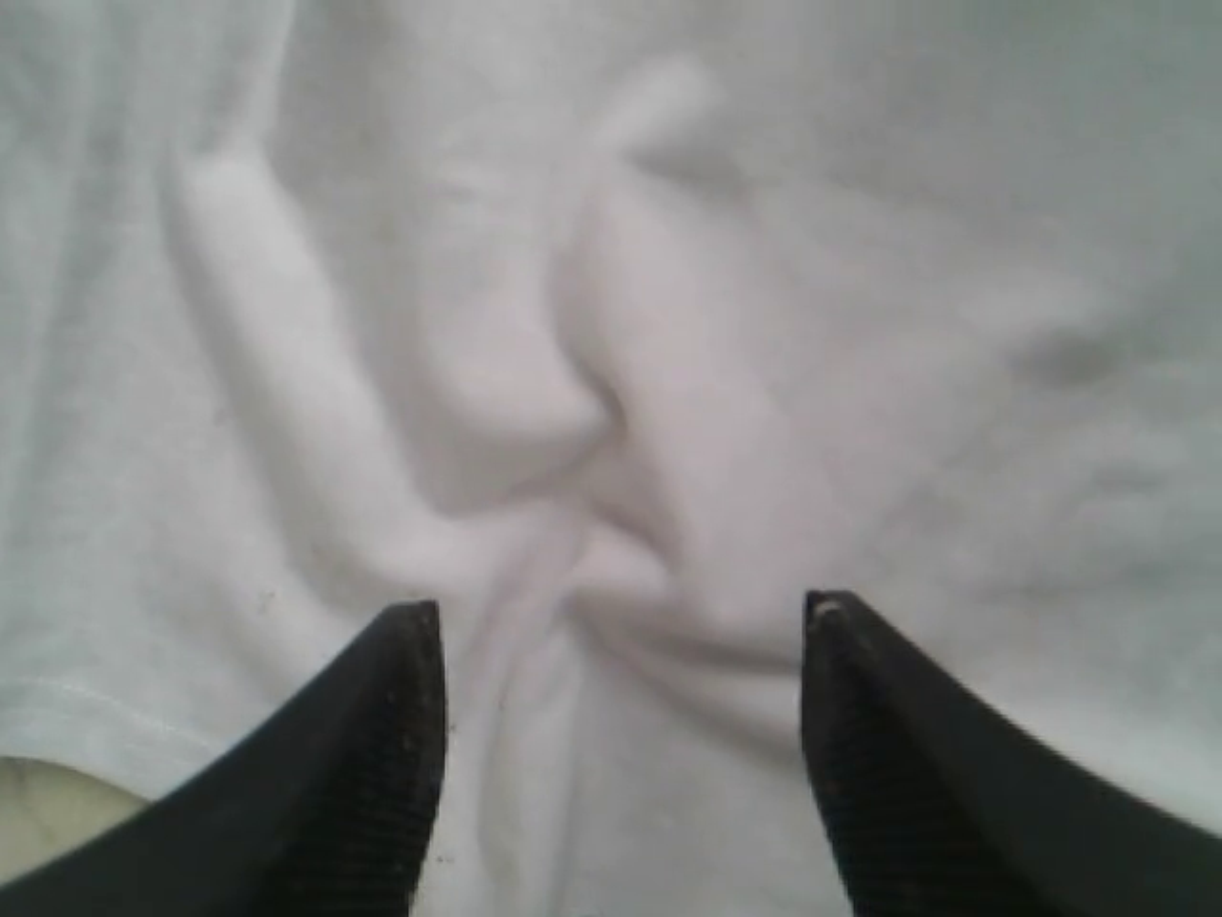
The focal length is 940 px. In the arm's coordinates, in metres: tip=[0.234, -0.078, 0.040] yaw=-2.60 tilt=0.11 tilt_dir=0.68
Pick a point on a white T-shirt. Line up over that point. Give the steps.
White T-shirt: pixel (608, 325)
Where the gripper would land: (649, 484)
Offset right in the picture: about -0.008 m
Offset up in the picture: about 0.029 m
Picture right, in the arm's axes = (cos(yaw), sin(yaw)) = (cos(-2.60), sin(-2.60)) = (-0.857, -0.516)
Picture up, in the arm's axes = (-sin(yaw), cos(yaw)) = (0.516, -0.857)
Move = offset right * picture right + offset up * picture up = -0.008 * (-0.857, -0.516) + 0.029 * (0.516, -0.857) = (0.022, -0.021) m
Target = tip + move = (0.234, -0.078) + (0.022, -0.021) = (0.256, -0.099) m
Distance to move = sqrt(0.022^2 + (-0.021)^2) = 0.030 m
Already lined up (within 0.02 m)? 0.030 >= 0.02, so no
